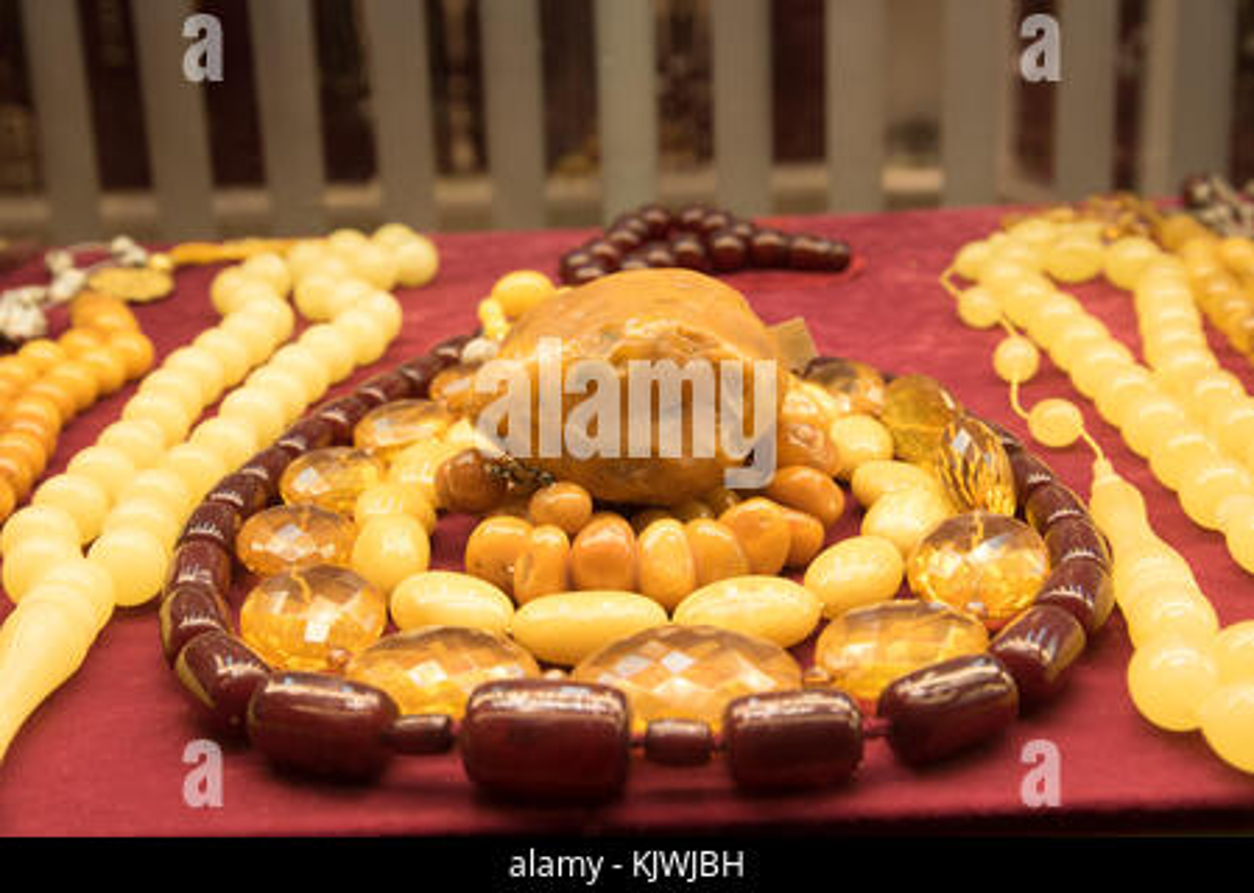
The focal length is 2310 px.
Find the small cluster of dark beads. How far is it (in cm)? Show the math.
Position in the image: (696, 246)
Edge pixels: (562, 258), (847, 246)
Size in pixels = sqrt((847 - 562)^2 + (258 - 246)^2) = 285 px
True size: about 8.5 cm
Distance = focal length * true size / size in pixels = 2310 * 8.5 / 285 = 68.9 cm
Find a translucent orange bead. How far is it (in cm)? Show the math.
Position in the image: (314, 618)
Edge pixels: (241, 626), (386, 609)
Size in pixels = sqrt((386 - 241)^2 + (626 - 609)^2) = 146 px
True size: about 2.5 cm
Distance = focal length * true size / size in pixels = 2310 * 2.5 / 146 = 39.6 cm
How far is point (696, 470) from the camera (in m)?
0.430
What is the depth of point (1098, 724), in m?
0.379
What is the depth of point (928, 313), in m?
0.645
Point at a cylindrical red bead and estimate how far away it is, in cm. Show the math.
Position in the image: (546, 740)
Edge pixels: (459, 735), (629, 746)
Size in pixels = sqrt((629 - 459)^2 + (746 - 735)^2) = 170 px
True size: about 2.6 cm
Distance = focal length * true size / size in pixels = 2310 * 2.6 / 170 = 35.3 cm
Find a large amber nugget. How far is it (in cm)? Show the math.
Position in the image: (621, 341)
Edge pixels: (476, 403), (780, 361)
Size in pixels = sqrt((780 - 476)^2 + (403 - 361)^2) = 307 px
True size: about 5.7 cm
Distance = focal length * true size / size in pixels = 2310 * 5.7 / 307 = 42.9 cm
